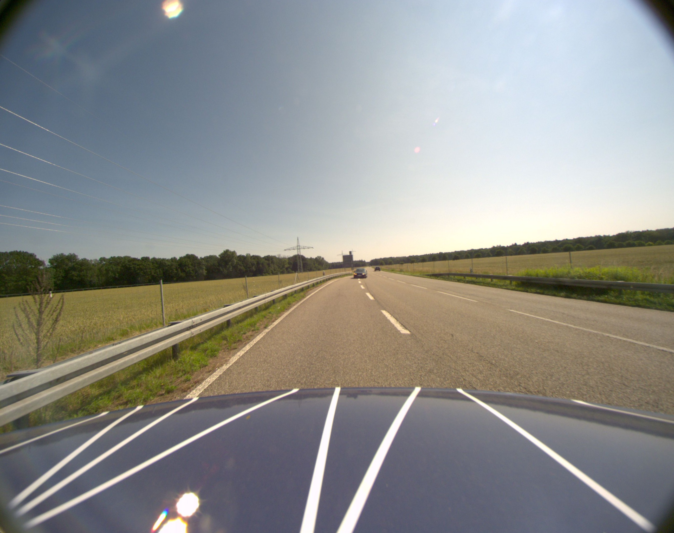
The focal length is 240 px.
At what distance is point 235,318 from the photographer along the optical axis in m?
5.80

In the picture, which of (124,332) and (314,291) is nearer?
(124,332)

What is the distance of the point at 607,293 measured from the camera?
32.4 feet

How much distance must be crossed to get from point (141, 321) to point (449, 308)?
15179 millimetres

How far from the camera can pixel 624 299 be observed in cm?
887

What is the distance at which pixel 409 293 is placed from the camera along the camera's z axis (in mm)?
13891

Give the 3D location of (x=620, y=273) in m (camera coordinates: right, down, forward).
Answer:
(12.06, 0.18, 10.10)

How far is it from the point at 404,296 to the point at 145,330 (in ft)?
45.0

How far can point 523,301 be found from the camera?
10.3m

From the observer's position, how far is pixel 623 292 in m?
9.39

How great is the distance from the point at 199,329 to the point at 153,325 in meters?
11.5

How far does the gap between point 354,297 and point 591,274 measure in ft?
37.3

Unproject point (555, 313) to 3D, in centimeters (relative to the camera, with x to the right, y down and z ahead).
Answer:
(723, 147, 788)

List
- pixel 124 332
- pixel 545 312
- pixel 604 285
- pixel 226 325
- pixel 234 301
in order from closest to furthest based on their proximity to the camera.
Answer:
pixel 226 325, pixel 545 312, pixel 604 285, pixel 124 332, pixel 234 301

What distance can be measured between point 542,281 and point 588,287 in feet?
7.75

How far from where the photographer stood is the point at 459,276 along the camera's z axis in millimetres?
21967

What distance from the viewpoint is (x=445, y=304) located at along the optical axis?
33.2 feet

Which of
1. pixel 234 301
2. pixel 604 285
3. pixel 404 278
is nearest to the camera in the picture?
pixel 604 285

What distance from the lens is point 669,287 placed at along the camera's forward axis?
27.1 ft

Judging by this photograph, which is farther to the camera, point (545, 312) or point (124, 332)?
point (124, 332)

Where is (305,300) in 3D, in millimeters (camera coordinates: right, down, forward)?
(-1743, 1651, 12627)

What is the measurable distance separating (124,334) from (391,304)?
12.6 m

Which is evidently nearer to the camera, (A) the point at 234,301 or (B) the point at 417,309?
(B) the point at 417,309
